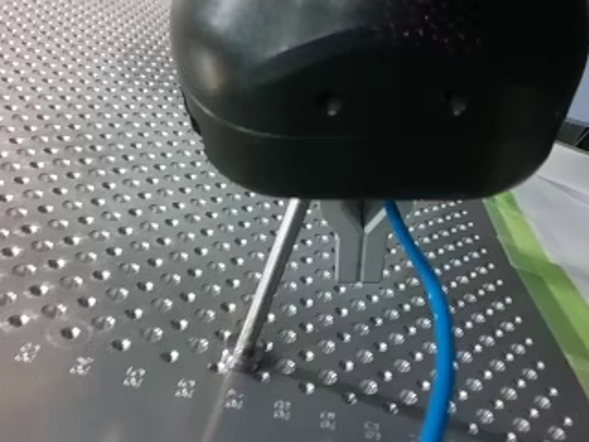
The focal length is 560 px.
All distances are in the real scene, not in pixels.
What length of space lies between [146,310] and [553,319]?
264mm

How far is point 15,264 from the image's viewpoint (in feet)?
0.828

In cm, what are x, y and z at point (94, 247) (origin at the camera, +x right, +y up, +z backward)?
(-9.8, -1.3, -27.9)

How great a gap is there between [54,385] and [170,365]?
0.044m

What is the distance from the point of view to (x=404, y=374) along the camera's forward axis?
270 mm

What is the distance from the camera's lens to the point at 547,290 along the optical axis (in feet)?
1.306

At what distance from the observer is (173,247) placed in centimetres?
29.9

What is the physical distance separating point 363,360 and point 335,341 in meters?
0.016

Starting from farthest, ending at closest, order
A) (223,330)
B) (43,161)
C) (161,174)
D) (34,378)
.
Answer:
(161,174) → (43,161) → (223,330) → (34,378)

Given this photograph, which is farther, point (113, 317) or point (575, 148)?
point (575, 148)

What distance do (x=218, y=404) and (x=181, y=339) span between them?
37 millimetres

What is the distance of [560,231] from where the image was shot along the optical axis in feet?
1.723

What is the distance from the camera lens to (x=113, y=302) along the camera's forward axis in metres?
0.251

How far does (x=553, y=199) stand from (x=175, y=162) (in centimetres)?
42.8

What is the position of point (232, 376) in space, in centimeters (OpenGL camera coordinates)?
(-2.6, -6.6, -23.6)

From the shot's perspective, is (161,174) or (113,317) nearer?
(113,317)

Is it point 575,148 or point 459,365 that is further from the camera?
point 575,148

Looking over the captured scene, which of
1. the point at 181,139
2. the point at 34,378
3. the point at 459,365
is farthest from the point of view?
the point at 181,139

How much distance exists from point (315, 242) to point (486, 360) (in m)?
0.122

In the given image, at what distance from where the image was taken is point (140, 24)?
61.9 centimetres

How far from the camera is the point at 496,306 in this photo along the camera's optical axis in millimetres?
360

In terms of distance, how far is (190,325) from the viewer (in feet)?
0.832

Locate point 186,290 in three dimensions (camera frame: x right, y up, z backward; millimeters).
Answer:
(-52, -34, -274)
